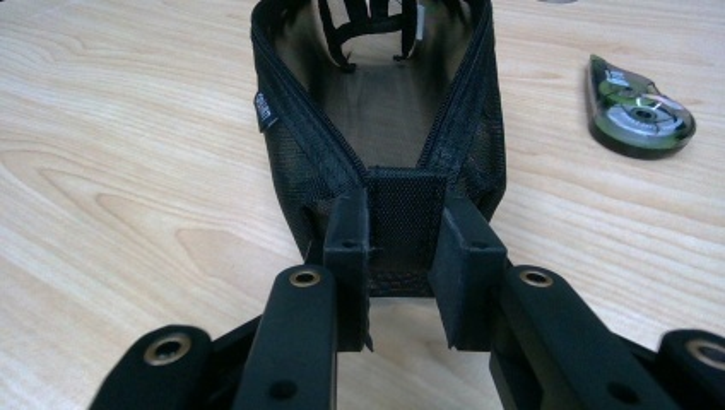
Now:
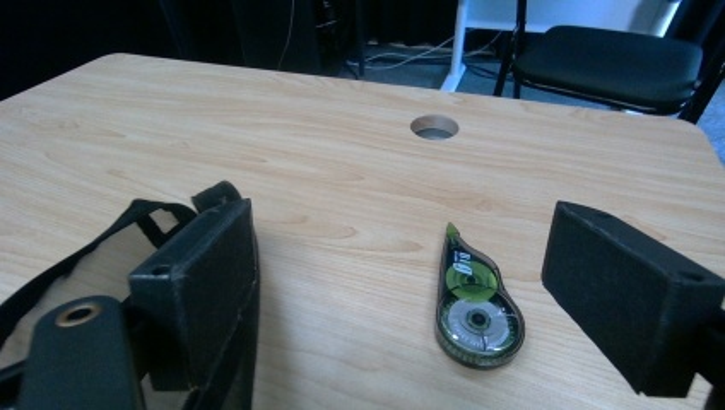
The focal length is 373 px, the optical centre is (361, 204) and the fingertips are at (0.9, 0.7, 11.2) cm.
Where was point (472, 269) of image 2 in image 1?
[628, 82]
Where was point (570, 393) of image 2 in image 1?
out of view
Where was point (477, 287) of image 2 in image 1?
[636, 94]
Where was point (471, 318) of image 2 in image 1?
[635, 113]
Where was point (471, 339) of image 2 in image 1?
[641, 124]
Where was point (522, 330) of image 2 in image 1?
[693, 122]
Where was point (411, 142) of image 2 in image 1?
[530, 4]
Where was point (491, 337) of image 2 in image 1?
[662, 123]
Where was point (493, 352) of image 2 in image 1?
[668, 132]
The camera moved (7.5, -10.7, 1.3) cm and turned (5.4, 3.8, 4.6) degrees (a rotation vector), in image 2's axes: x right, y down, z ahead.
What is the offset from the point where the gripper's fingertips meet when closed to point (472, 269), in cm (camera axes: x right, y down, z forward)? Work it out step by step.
In image 1: (628, 82)
Lens distortion: small
Without the rotation = (628, 82) rotated by (-5.4, -3.8, -4.6) degrees = (577, 106)
Disparity in y = 106 - 269 = -163 px
Pixels from centre = 106 - 204 = -98 px
Depth = (focal length * move down - pixels from centre * move ahead) / disparity = (373 * (-10.7) - (-98) * 1.3) / (-163) = (-3991.1 - (-127.4)) / (-163) = -3863.7 / (-163) = 23.7 cm
Right of the camera = (x - centre x) * depth / focal length = (472 - 361) * 23.7 / 373 = 7.1 cm
Down from the camera = (y - centre y) * depth / focal length = (269 - 204) * 23.7 / 373 = 4.1 cm
From the fingertips = (right, down, depth) - fingertips = (7.1, 4.1, 23.7) - (0.9, 0.7, 11.2) = (6.2, 3.4, 12.5) cm
Would the fingertips close on that exact spot? no
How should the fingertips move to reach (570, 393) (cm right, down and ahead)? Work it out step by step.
In image 1: out of view, so can't triangulate
Depth by eye ~ 19.1 cm
Right of the camera ~ 10.8 cm
Down from the camera ~ 9.8 cm
From the fingertips = (right, down, depth) - fingertips = (10.8, 9.8, 19.1) - (0.9, 0.7, 11.2) = (9.9, 9.1, 7.9) cm
Would the fingertips close on that exact spot? no
